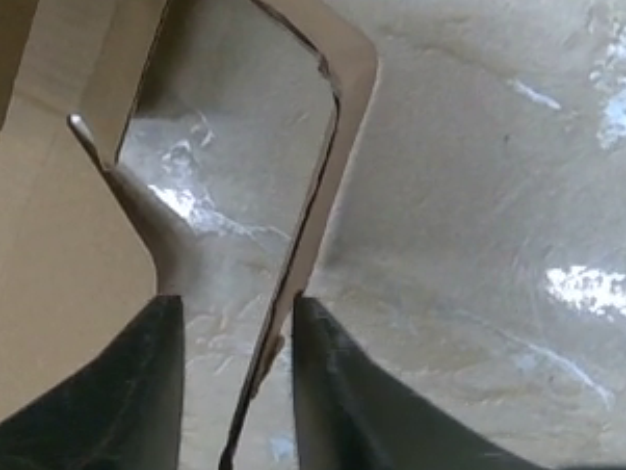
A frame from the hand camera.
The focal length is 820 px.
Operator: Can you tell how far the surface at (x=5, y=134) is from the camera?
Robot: Its depth is about 211 millimetres.
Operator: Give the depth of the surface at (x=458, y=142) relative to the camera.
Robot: The depth is 196 millimetres.
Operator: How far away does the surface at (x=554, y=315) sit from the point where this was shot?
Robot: The depth is 203 millimetres.
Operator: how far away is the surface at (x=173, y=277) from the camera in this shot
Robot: I'd estimate 215 millimetres.
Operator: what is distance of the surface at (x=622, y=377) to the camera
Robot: 205 millimetres or so.
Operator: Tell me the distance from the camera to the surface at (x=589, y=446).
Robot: Looks like 211 millimetres.
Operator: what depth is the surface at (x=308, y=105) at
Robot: I'd say 198 millimetres.
